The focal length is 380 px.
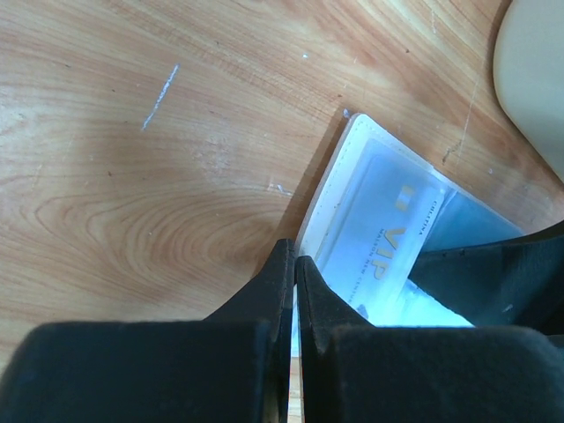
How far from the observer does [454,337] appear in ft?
0.114

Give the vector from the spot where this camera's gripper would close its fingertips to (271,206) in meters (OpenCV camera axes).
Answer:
(-0.010, -0.022, 0.001)

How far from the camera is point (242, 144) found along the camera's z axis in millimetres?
137

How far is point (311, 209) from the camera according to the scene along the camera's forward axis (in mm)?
154

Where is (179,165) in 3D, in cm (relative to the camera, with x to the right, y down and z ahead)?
(-3.4, -1.6, 13.0)

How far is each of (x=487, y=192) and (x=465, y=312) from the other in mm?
69

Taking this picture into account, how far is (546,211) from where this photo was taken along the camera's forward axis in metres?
0.242

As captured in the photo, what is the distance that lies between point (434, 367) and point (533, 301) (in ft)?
0.621

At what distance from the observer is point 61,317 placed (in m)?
0.128

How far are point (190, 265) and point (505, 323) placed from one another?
15.5cm

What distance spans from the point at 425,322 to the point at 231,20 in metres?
0.181

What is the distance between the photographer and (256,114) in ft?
0.445

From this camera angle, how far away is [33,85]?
0.106 metres

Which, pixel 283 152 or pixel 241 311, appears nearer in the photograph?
pixel 241 311

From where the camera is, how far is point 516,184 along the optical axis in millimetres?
217

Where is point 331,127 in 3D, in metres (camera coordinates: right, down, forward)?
(0.020, -0.033, 0.150)

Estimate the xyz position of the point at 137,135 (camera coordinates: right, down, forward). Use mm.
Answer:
(-45, -24, 121)

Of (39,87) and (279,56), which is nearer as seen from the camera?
(39,87)

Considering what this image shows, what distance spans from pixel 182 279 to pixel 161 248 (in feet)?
0.050

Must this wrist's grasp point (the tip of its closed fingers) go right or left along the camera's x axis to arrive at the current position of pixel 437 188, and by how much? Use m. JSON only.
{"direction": "right", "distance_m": 0.068}

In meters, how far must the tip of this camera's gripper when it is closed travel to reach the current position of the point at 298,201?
0.025

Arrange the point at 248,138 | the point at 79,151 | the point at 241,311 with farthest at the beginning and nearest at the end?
the point at 248,138
the point at 79,151
the point at 241,311

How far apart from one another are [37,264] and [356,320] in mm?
99

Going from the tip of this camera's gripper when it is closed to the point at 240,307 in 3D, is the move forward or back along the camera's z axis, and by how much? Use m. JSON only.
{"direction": "back", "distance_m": 0.058}

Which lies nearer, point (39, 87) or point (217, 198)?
point (39, 87)

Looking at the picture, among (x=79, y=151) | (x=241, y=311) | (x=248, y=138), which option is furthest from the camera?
(x=248, y=138)

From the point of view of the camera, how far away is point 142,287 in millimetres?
137
